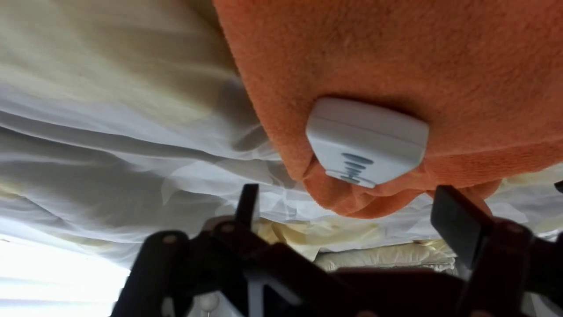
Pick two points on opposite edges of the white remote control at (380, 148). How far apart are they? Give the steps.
Actual size: about 5.7 cm
Edge pixels: (306, 130), (422, 159)
Apparent size = sqrt((422 - 306)^2 + (159 - 130)^2) = 120 px
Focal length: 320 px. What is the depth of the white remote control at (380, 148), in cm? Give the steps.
Distance from the camera = focal length * actual size / apparent size = 320 * 5.7 / 120 = 15.2 cm
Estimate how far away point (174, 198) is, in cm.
41.2
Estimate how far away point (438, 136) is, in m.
0.16
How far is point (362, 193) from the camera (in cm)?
32.9
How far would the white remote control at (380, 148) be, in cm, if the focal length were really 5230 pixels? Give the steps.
Distance from the camera = focal length * actual size / apparent size = 5230 * 5.7 / 120 = 248.4 cm
